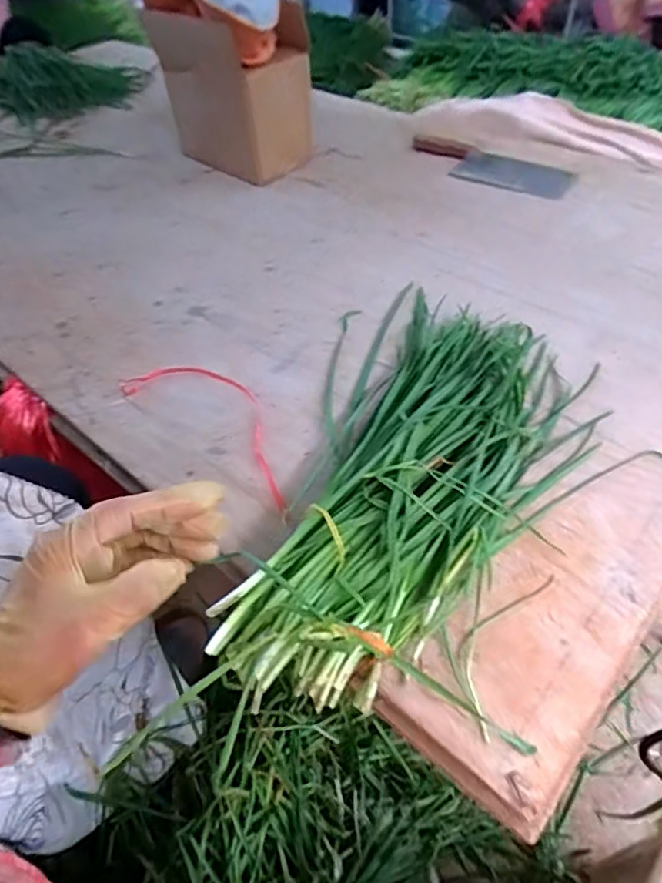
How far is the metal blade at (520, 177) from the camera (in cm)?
88.5
